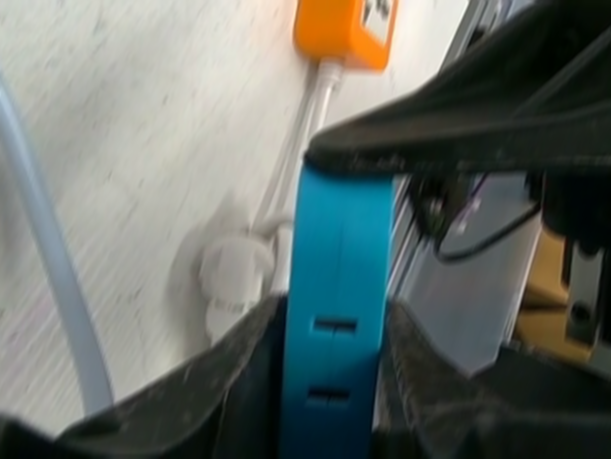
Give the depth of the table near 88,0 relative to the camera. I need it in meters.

0.21

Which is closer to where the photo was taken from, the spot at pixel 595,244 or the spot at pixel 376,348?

spot at pixel 376,348

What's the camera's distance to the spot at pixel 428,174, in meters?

0.11

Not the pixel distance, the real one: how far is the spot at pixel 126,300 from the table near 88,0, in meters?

0.11

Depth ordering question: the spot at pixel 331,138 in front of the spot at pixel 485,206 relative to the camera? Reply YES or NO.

YES.

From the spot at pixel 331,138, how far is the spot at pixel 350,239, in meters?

0.02

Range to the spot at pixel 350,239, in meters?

0.11

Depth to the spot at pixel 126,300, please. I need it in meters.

0.25

